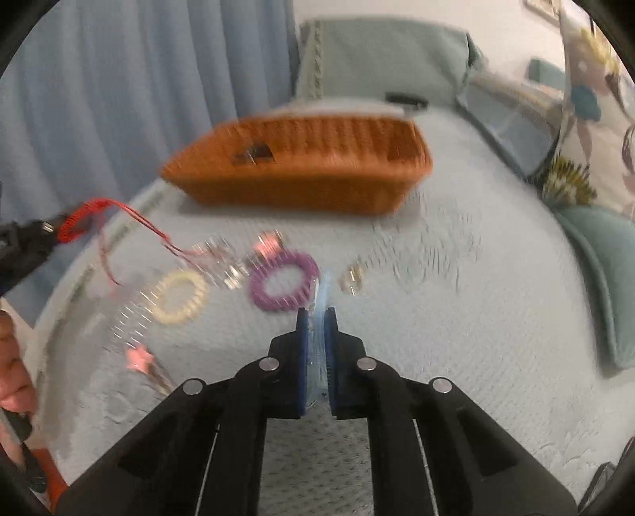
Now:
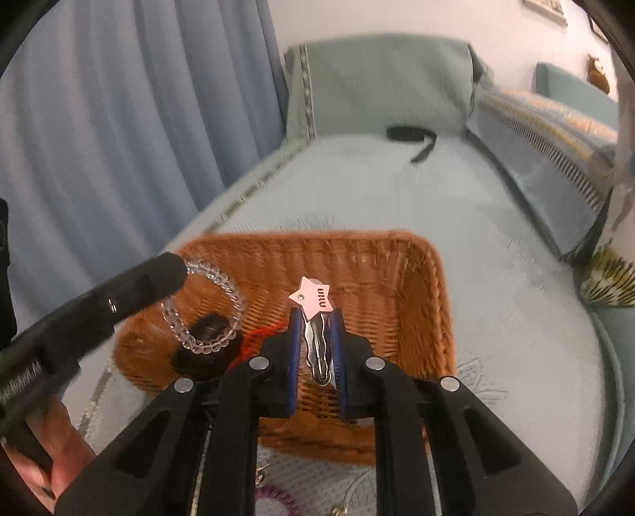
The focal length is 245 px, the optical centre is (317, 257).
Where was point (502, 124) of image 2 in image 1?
[485, 95]
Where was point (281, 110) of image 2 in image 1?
[293, 73]
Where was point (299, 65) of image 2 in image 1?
[313, 36]
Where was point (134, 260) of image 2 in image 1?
[157, 168]
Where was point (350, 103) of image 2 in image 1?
[355, 71]
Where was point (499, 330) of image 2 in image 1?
[468, 187]
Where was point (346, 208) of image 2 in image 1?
hidden
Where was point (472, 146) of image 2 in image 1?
[460, 115]
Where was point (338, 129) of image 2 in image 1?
[343, 93]
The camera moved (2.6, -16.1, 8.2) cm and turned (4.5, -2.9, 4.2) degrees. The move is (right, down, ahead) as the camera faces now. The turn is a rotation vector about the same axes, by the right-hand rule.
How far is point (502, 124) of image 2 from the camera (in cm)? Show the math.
Same point in image 1: (485, 95)
Lens distortion: too large to triangulate
Estimated depth ≈ 46.2 cm
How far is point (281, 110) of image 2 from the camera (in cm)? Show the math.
Same point in image 1: (293, 73)
Lens distortion: too large to triangulate
Estimated depth ≈ 94.9 cm
